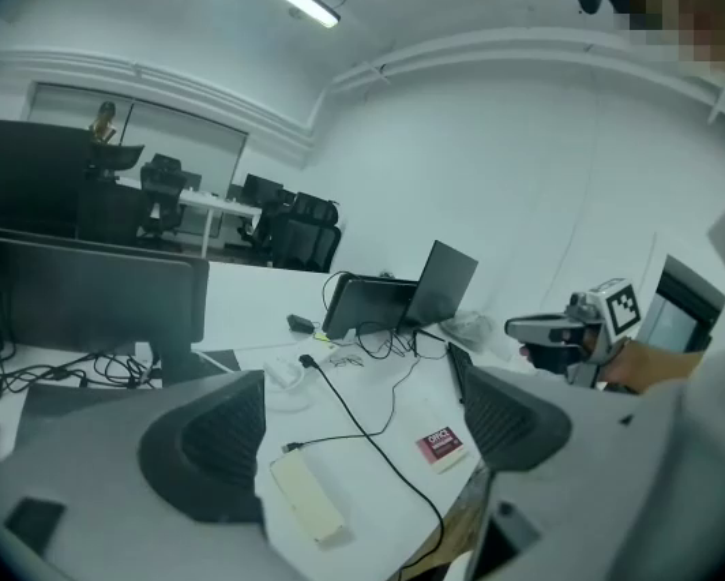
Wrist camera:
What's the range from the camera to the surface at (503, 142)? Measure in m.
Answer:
1.12 m
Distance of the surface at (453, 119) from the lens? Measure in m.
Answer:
1.37 m
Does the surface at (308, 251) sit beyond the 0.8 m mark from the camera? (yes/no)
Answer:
Yes
